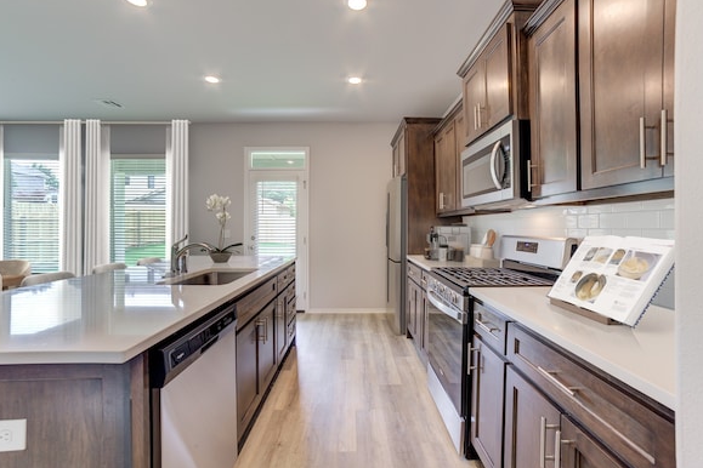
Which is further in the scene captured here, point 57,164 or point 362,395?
point 57,164

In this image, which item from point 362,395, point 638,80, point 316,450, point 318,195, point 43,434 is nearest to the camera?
point 43,434

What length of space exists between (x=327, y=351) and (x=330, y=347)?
0.33ft

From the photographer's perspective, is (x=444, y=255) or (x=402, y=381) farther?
(x=444, y=255)

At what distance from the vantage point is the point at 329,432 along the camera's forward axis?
195 centimetres

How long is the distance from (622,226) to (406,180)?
2.36 m

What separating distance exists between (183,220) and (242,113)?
1.69 meters

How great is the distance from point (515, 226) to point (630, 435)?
1.98 m

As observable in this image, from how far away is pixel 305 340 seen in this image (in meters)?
3.60

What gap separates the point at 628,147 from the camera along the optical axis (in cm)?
109

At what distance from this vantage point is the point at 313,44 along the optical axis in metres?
2.73

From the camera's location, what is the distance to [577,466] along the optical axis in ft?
2.90

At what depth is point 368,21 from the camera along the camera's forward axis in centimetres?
241

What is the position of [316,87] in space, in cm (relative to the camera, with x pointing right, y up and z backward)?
(-37, 156, -357)

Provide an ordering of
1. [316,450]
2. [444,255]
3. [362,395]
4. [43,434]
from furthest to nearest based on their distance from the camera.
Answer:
[444,255], [362,395], [316,450], [43,434]

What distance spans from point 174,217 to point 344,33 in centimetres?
349

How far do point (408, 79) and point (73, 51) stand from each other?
301cm

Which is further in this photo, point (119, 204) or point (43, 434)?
point (119, 204)

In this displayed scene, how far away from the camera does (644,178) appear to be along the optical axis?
3.39 ft

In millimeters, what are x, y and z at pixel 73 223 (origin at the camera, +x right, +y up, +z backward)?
(-3866, 142, -4721)

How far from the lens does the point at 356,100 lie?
387 cm

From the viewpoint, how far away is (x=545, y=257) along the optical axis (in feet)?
6.22

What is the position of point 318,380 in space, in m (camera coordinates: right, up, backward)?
(-0.25, -1.15, -2.62)
